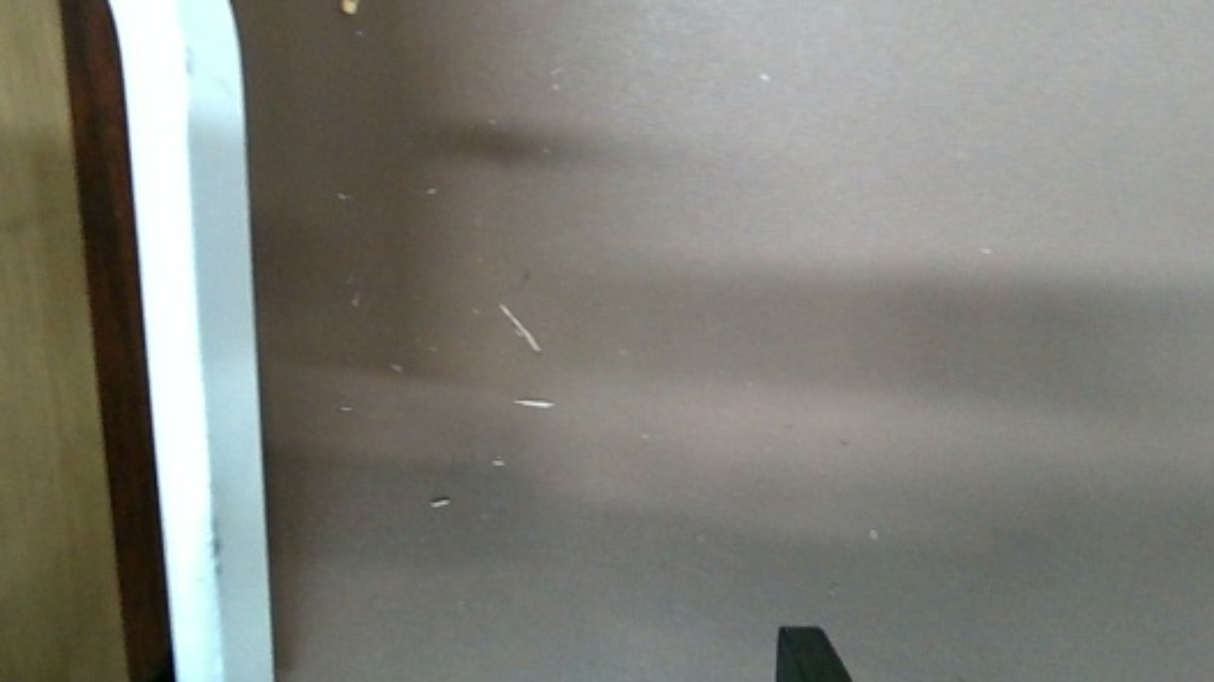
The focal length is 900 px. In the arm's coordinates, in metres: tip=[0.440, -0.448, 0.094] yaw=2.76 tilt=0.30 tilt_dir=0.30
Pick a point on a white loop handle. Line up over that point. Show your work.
White loop handle: pixel (196, 323)
Where the gripper would land: (619, 429)
Error right in the picture ≈ -0.028 m
Error up in the picture ≈ 0.073 m
Picture right, in the arm's axes = (cos(yaw), sin(yaw)) = (cos(2.76), sin(2.76)) = (-0.928, 0.372)
Picture up, in the arm's axes = (-sin(yaw), cos(yaw)) = (-0.372, -0.928)
Move = error right · picture right + error up · picture up = -0.028 · (-0.928, 0.372) + 0.073 · (-0.372, -0.928) = (-0.001, -0.078) m
Target = tip + move = (0.440, -0.448) + (-0.001, -0.078) = (0.439, -0.526) m
Distance to move = √((-0.001)² + (-0.078)²) = 0.078 m
Lined up already (within 0.02 m)? 0.078 ≥ 0.02, so no
